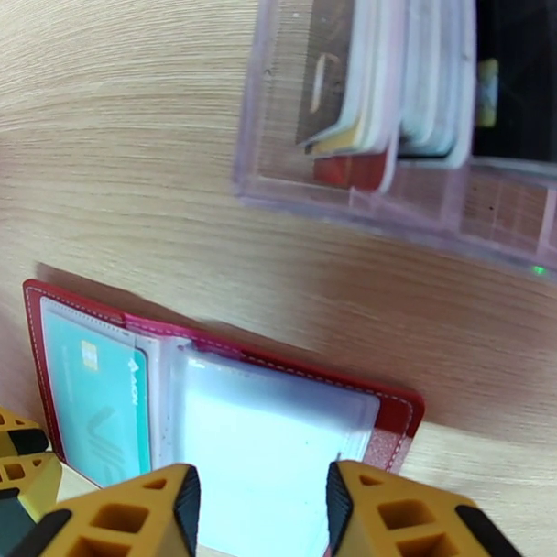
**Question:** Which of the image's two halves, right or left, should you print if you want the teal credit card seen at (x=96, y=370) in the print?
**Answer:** Left

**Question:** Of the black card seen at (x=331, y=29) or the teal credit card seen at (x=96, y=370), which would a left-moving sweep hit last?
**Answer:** The teal credit card

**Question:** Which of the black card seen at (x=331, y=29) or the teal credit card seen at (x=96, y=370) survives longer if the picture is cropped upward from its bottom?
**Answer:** The black card

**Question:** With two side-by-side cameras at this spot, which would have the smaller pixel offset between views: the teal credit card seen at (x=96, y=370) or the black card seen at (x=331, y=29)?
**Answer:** The teal credit card

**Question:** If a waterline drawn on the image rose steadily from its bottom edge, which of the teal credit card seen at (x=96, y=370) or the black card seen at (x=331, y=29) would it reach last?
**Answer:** The black card

